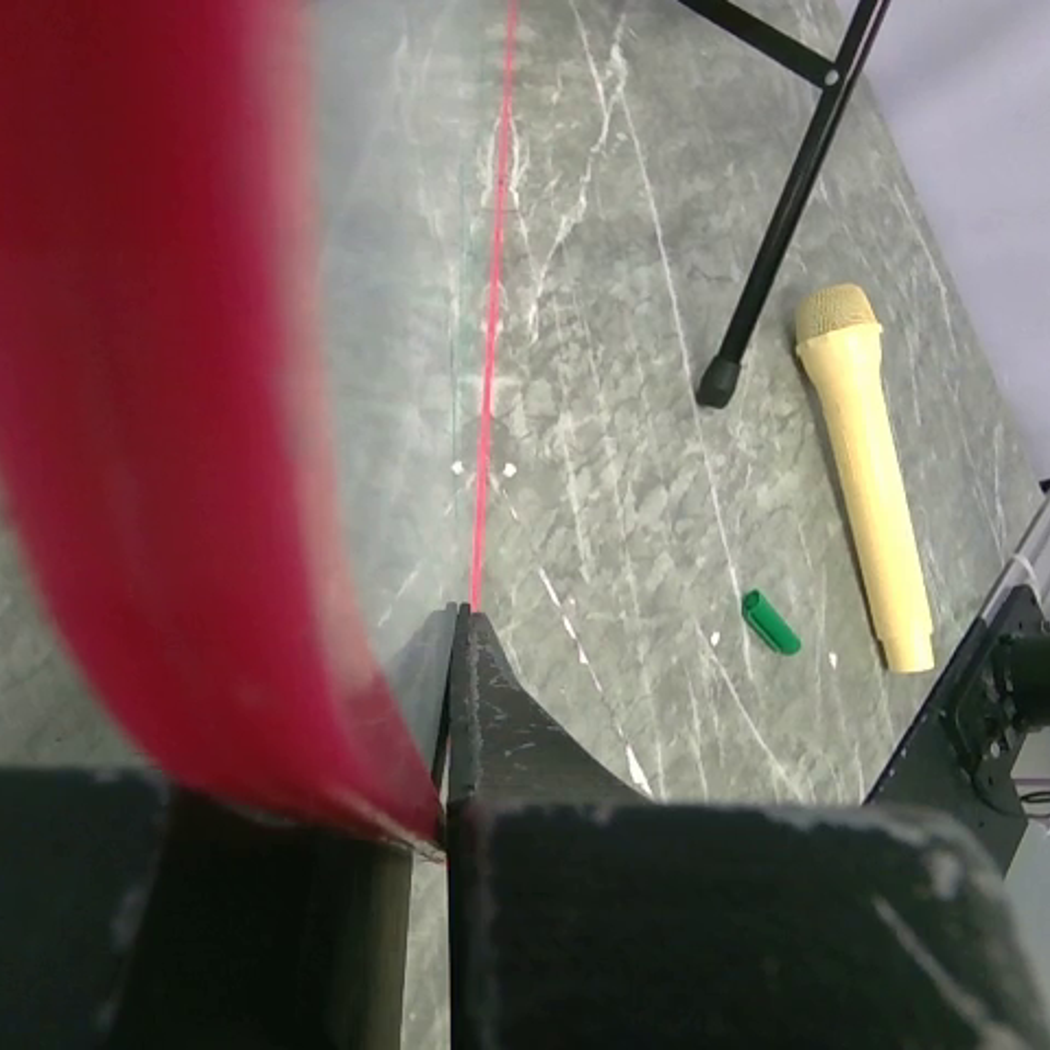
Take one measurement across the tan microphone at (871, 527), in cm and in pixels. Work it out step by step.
Actual span ≈ 23.1 cm
Opposite edges: (830, 287), (896, 670)
Apparent span = √((896 - 830)² + (670 - 287)²) = 389 px
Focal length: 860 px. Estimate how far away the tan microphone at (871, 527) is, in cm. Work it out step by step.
Distance = focal length · actual span / apparent span = 860 · 23.1 / 389 = 51.1 cm
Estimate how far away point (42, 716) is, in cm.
23.1
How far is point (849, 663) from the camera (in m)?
0.491
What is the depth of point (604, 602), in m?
0.377
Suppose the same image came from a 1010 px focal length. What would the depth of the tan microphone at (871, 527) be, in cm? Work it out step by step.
Distance = focal length · actual span / apparent span = 1010 · 23.1 / 389 = 60.0 cm
